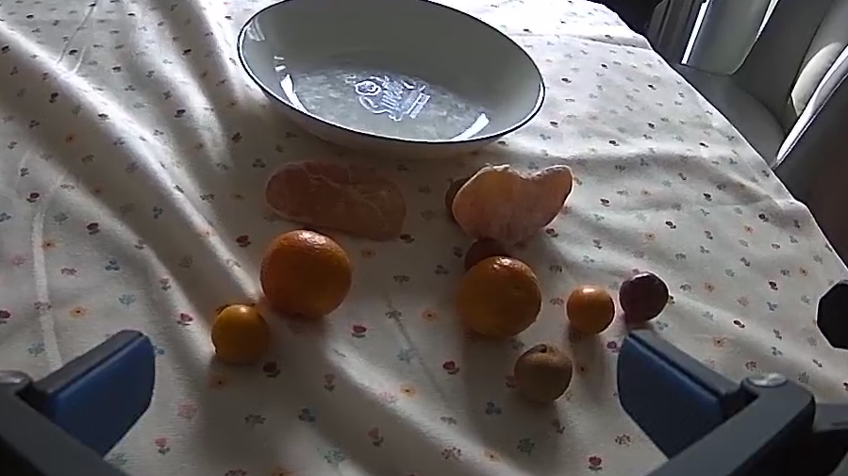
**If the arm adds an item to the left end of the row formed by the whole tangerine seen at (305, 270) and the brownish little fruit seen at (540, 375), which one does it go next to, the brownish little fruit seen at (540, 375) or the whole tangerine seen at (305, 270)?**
the whole tangerine

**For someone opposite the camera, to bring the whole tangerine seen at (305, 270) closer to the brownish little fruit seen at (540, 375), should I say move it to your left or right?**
left

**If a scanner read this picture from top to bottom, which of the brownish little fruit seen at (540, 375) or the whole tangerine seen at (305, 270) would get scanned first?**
the whole tangerine

